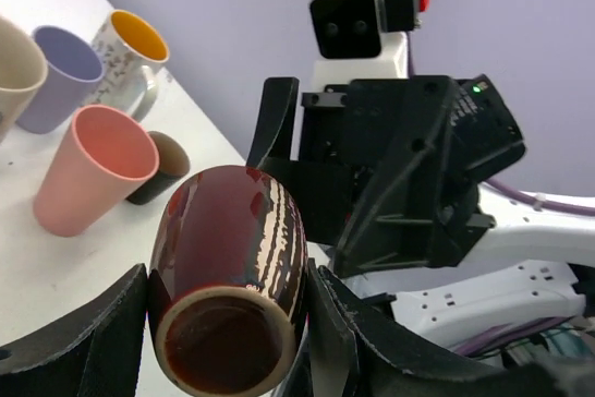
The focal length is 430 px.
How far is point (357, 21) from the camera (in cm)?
24.6
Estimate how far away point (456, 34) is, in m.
0.641
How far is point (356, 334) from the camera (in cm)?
8.5
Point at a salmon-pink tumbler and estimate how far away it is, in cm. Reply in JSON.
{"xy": [88, 173], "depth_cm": 36.9}
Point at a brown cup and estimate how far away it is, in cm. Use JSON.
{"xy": [230, 244], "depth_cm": 13.0}
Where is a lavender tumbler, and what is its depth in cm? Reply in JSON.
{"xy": [61, 75], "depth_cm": 42.5}
